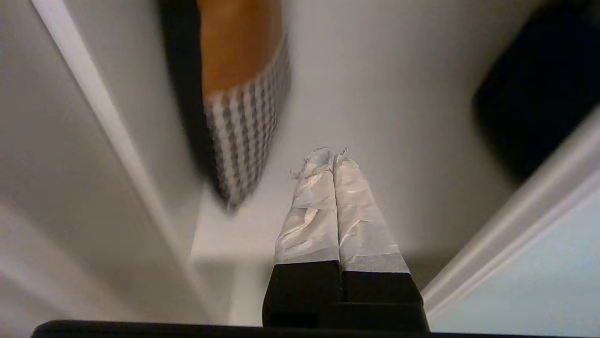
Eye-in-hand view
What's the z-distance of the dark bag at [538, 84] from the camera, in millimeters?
roughly 660 millimeters
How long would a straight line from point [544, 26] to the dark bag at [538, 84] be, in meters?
roughly 0.145 meters
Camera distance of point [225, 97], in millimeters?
roughly 413 millimeters
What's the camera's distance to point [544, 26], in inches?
roughly 26.9 inches
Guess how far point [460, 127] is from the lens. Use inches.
roughly 29.0 inches
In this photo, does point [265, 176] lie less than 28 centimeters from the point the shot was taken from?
no
